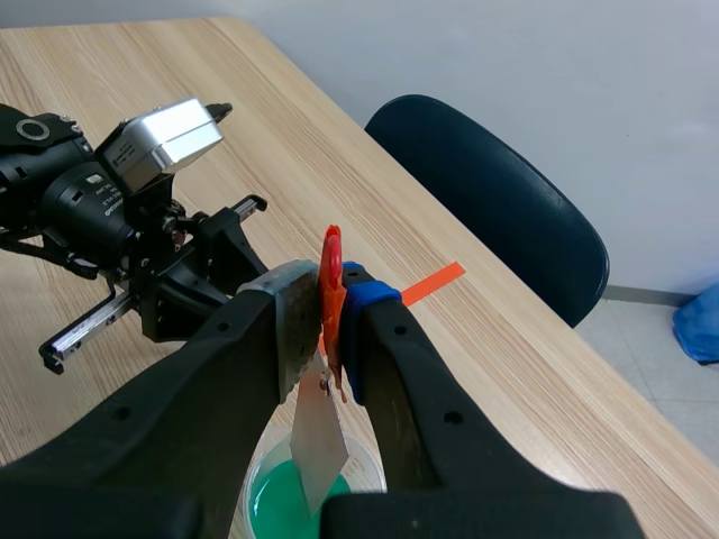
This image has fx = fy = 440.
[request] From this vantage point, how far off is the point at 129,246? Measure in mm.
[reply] The image puts the point at 129,246 at a depth of 238 mm.
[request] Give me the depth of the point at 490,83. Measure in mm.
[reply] The distance between the lens and the point at 490,83 is 957 mm.
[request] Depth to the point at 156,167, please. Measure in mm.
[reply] Measured from the camera, the point at 156,167 is 192 mm away.
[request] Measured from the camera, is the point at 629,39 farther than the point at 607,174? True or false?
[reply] False
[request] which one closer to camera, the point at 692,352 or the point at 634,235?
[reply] Looking at the point at 692,352 and the point at 634,235, the camera sits closer to the point at 634,235.
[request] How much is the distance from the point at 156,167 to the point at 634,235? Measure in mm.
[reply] The distance from the point at 156,167 to the point at 634,235 is 1532 mm.
